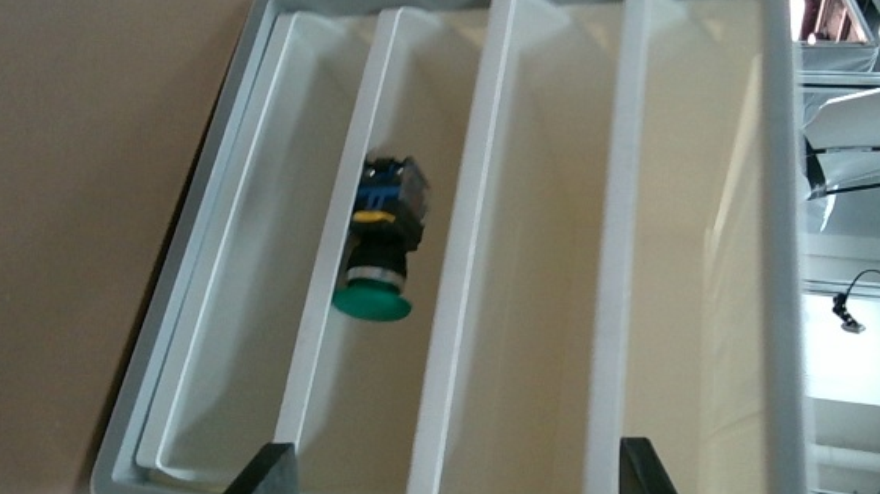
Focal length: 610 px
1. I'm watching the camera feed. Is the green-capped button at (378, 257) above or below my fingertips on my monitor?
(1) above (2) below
1
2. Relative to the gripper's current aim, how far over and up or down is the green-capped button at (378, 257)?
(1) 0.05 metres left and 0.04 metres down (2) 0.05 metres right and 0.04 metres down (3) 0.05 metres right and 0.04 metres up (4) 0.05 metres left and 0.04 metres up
4
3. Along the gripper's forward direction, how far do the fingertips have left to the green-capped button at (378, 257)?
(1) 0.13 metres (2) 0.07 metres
1
